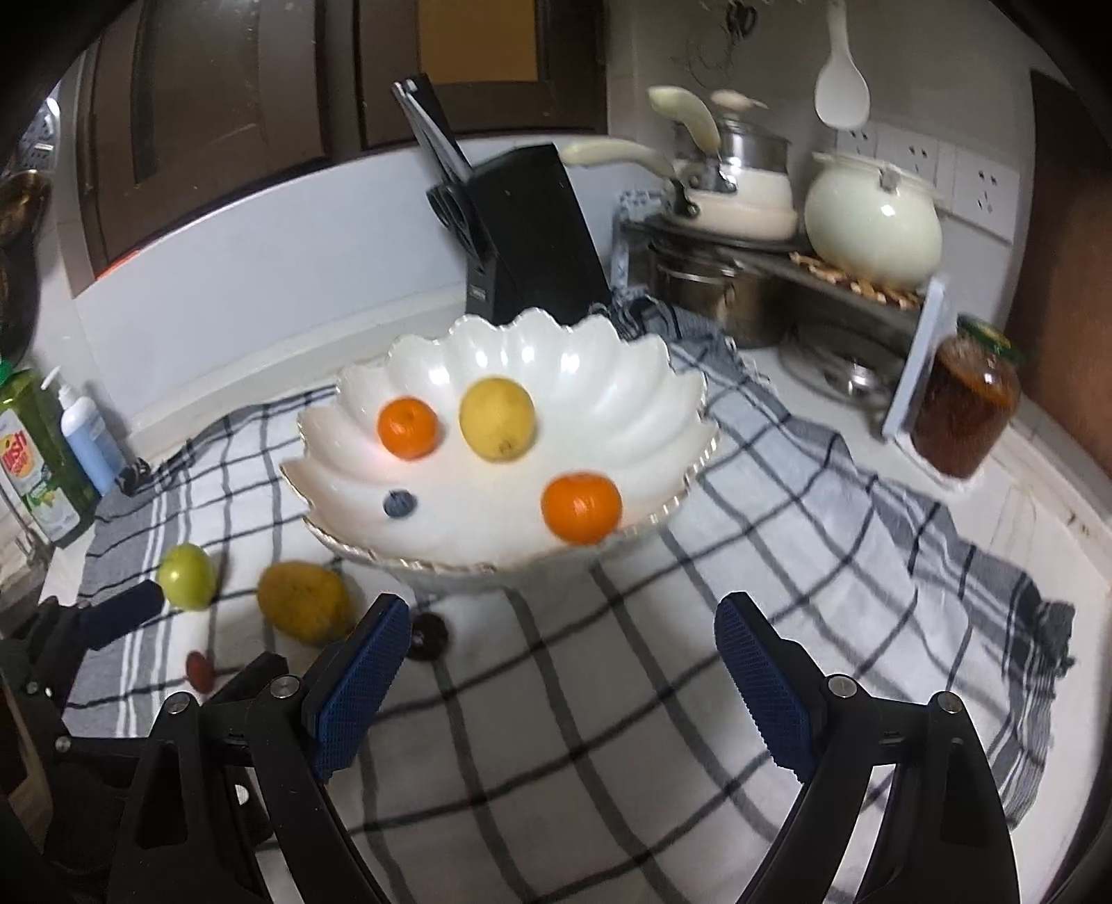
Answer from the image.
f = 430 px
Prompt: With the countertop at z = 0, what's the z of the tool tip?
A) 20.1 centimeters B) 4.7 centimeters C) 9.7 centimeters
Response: C

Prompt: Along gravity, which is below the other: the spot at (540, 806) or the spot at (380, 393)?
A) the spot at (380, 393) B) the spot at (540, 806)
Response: B

